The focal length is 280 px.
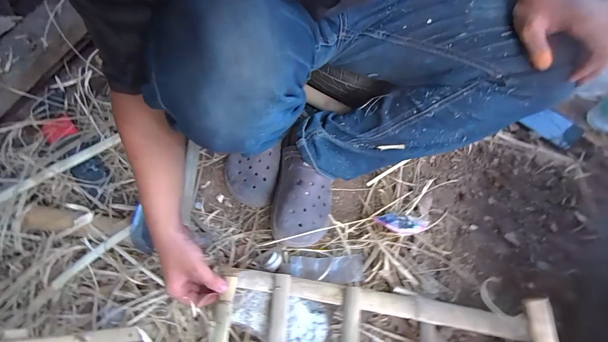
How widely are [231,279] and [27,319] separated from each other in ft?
1.08

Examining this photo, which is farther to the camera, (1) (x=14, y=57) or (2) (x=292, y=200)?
(1) (x=14, y=57)

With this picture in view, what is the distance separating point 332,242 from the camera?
53.1 cm

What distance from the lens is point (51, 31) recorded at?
633mm

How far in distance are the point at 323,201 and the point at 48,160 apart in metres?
0.58

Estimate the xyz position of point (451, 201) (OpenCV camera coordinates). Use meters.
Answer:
(0.293, 0.060, 0.558)

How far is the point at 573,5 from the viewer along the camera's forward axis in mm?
323

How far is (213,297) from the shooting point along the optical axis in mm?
421

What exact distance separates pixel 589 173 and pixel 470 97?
36.8 centimetres

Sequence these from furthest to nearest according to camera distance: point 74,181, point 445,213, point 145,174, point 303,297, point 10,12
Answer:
point 10,12
point 74,181
point 445,213
point 303,297
point 145,174

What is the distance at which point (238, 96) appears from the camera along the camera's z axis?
20.9cm

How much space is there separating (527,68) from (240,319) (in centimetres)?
52.8

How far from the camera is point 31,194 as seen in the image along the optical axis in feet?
1.78

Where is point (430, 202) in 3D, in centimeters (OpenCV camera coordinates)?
(24.8, 6.2, 55.2)

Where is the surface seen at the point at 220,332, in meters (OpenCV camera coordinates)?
(-0.116, 0.223, 0.390)

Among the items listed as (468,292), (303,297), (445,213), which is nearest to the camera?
(303,297)

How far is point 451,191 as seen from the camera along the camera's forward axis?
1.862ft

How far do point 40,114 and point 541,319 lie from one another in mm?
937

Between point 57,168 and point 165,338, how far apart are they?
0.41 m

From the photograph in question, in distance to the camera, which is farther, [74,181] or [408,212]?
[74,181]

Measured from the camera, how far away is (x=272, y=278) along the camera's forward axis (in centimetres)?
43.8

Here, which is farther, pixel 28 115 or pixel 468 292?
pixel 28 115

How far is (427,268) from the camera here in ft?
1.63
